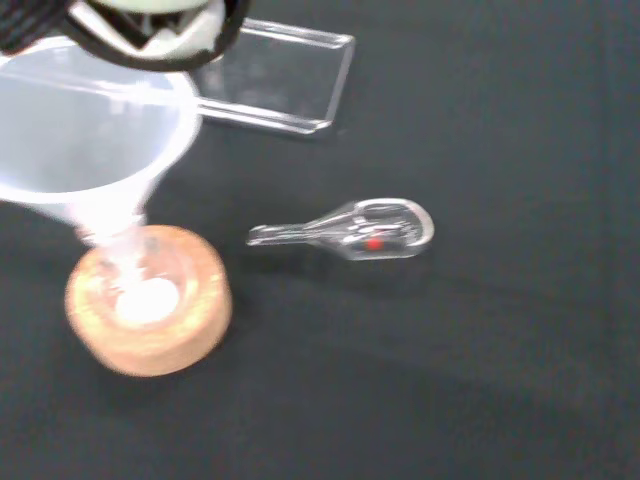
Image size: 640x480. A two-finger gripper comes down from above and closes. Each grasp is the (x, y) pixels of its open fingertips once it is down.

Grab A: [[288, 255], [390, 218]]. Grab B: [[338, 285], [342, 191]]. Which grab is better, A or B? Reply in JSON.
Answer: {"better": "B", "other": "finger_hits_object"}

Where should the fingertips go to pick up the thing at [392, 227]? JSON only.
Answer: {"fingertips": [[350, 196], [350, 278]]}

